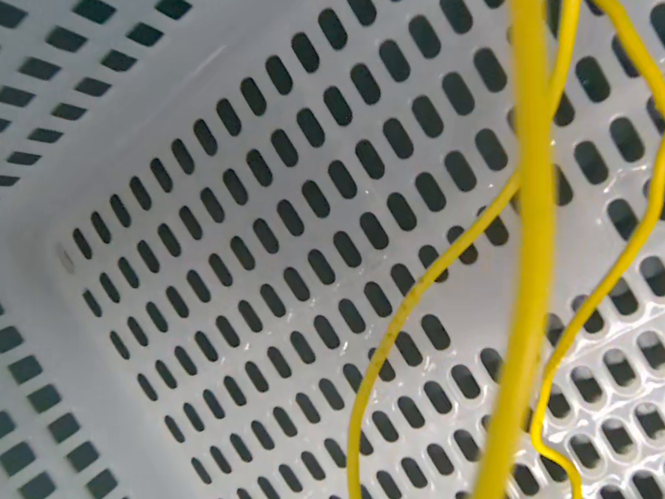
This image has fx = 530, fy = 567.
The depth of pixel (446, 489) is 6 inches.
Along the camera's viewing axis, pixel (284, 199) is 6 inches out.
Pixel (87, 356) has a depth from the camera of 8 inches.
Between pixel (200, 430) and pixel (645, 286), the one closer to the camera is pixel (645, 286).
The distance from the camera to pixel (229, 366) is 7 inches.
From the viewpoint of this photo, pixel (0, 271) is 7 inches away.
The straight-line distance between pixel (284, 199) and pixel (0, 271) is 4 inches.
